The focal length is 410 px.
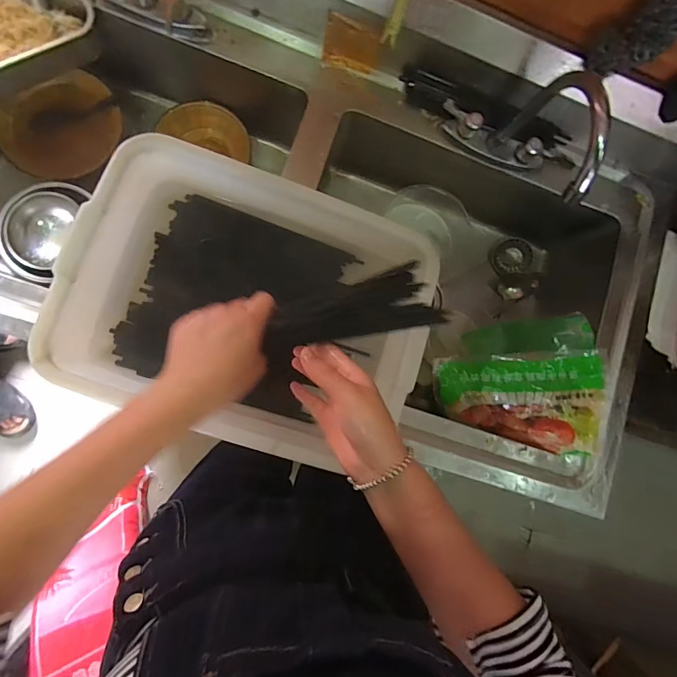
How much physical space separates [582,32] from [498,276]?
1.379 feet

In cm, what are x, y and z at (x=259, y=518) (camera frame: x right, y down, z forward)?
(-9.0, 20.2, 47.0)

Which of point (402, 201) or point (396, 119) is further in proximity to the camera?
point (402, 201)

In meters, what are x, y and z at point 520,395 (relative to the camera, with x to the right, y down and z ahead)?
(0.274, 0.083, 0.621)

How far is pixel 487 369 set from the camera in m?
0.625

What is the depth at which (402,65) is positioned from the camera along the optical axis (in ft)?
2.011

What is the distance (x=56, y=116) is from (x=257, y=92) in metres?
0.357

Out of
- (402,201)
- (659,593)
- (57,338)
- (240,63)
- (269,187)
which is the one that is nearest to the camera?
(57,338)

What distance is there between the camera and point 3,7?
1.746 ft

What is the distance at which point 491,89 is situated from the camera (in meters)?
0.624

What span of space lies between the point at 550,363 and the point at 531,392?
51mm

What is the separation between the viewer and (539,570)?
62.01 inches

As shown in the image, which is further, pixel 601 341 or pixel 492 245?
pixel 492 245

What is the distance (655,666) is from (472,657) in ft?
5.325

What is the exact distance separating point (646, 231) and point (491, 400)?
378 millimetres

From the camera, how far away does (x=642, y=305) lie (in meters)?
0.656

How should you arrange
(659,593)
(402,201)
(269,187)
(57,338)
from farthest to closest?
1. (659,593)
2. (402,201)
3. (269,187)
4. (57,338)

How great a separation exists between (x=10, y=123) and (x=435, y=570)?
891 millimetres

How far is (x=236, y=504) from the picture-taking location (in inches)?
19.69

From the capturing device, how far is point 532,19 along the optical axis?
1.665 ft

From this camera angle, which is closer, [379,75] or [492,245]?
[379,75]

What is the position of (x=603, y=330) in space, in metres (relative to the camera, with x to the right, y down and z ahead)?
(0.417, -0.015, 0.649)

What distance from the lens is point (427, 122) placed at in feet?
2.045
